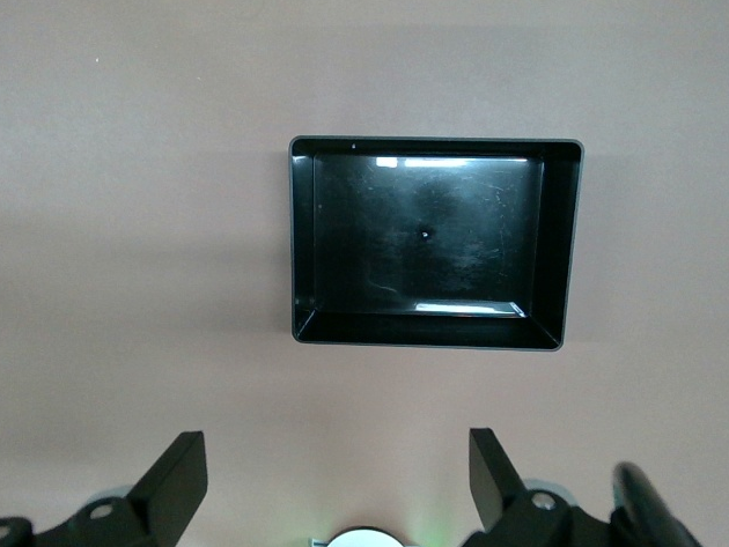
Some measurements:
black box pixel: <554, 248>
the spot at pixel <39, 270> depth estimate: 65.8 centimeters
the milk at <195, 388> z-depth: Not in frame
